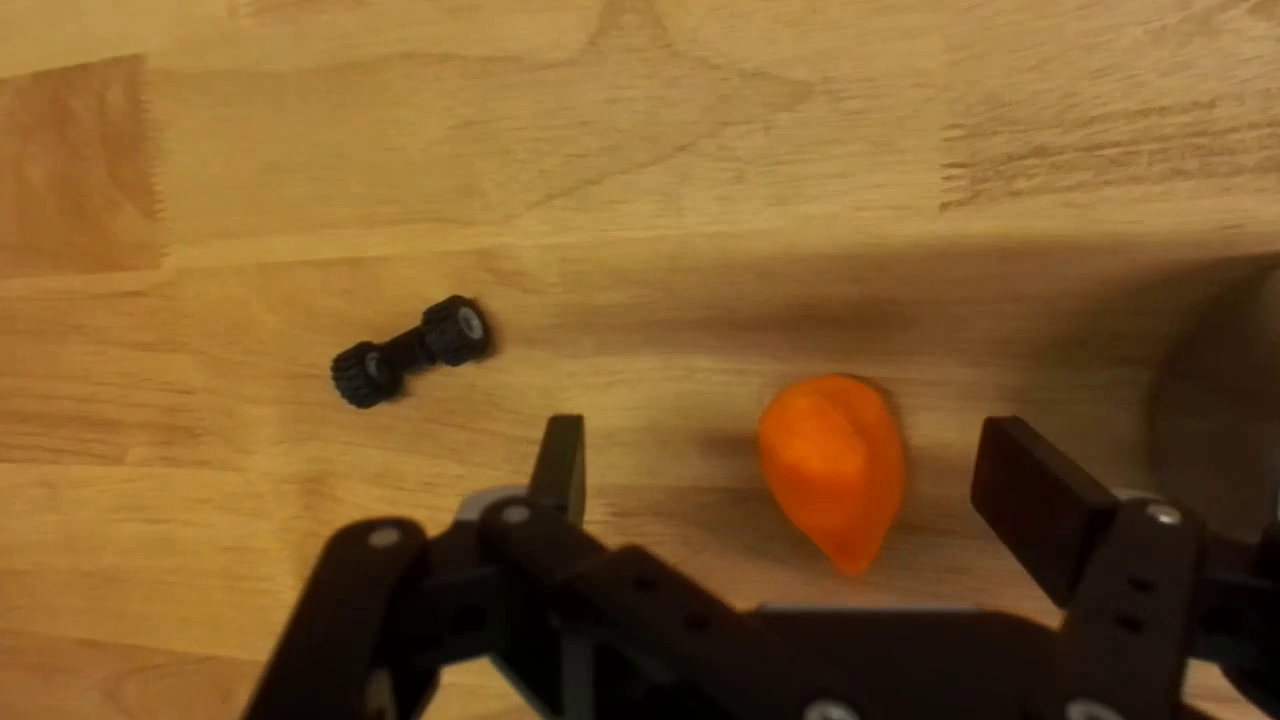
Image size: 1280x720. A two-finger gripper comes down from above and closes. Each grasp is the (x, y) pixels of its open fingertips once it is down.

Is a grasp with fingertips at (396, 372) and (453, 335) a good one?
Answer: No

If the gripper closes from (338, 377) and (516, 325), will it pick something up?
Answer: Yes

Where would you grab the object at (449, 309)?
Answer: [[398, 254], [488, 432]]

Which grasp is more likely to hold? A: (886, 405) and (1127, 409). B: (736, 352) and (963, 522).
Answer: B

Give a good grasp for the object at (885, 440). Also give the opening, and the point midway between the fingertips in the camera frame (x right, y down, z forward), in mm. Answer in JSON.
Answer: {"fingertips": [[733, 461], [943, 469]], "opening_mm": 56, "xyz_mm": [53, 28, 205]}

